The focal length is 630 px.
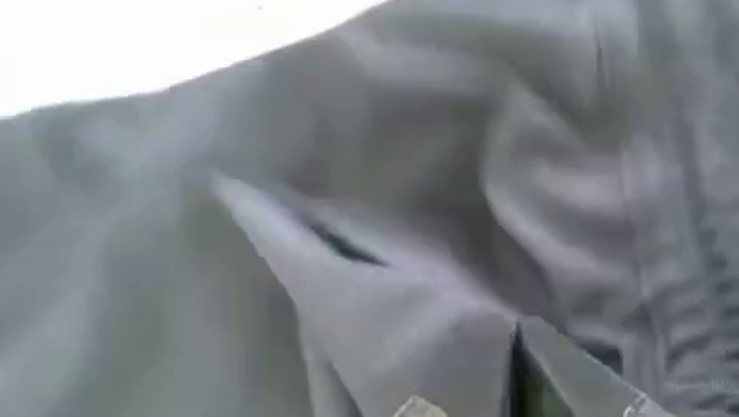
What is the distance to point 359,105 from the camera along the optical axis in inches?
8.15

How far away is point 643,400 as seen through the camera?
0.069 meters

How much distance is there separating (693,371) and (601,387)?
0.410ft

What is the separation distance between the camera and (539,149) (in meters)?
0.199

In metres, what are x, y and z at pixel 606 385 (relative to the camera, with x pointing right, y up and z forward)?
(0.029, -0.022, 0.073)

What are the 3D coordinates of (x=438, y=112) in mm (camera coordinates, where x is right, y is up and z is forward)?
(23, 31, 205)

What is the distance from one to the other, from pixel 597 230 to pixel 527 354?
115 mm

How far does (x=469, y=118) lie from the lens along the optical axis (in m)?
0.204

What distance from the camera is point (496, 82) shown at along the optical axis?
0.204 meters

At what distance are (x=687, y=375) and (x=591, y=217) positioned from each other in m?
0.056

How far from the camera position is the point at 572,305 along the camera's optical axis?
0.181m

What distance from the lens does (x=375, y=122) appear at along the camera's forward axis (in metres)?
0.206

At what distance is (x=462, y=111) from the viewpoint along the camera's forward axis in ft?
0.670

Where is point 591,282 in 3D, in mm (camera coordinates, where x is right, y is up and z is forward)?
(68, -23, 183)

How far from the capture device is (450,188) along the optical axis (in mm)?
200
